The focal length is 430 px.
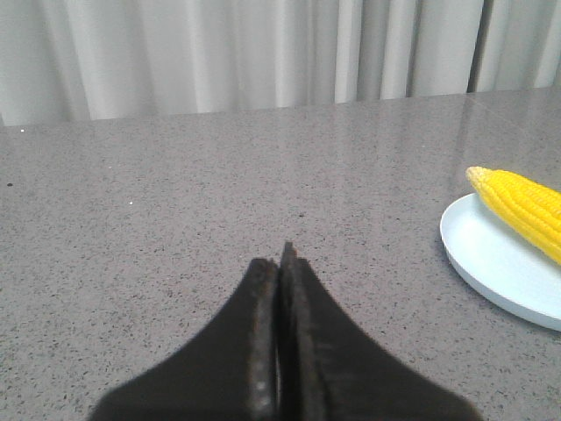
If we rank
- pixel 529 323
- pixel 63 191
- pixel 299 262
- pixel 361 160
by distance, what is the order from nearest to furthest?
1. pixel 299 262
2. pixel 529 323
3. pixel 63 191
4. pixel 361 160

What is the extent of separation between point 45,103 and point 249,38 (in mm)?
342

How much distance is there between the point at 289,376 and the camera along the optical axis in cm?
8.7

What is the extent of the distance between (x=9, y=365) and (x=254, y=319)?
0.959 feet

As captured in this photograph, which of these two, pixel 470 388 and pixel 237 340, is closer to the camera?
pixel 237 340

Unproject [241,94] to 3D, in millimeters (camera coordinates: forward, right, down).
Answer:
(740, -68, -166)

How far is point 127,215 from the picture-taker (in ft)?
1.486

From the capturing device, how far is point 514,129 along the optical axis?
2.052ft

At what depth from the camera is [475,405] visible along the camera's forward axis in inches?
10.32

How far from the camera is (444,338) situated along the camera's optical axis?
0.305 meters

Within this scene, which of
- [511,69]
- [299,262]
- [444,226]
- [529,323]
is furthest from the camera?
[511,69]

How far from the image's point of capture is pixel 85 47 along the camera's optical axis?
2.114 feet

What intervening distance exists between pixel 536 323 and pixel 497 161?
10.97 inches

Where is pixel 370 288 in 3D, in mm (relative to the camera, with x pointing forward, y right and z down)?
(350, 72, 79)

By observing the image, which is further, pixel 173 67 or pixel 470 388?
pixel 173 67

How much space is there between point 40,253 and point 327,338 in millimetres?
398

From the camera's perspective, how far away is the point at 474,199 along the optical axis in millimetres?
431

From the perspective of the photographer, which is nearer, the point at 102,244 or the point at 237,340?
the point at 237,340

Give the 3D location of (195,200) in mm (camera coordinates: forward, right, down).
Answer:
(476, -95, 10)

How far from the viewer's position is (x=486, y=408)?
0.260 metres

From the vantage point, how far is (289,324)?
0.095m

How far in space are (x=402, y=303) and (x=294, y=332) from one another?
270mm

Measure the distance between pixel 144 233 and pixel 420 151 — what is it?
14.28 inches
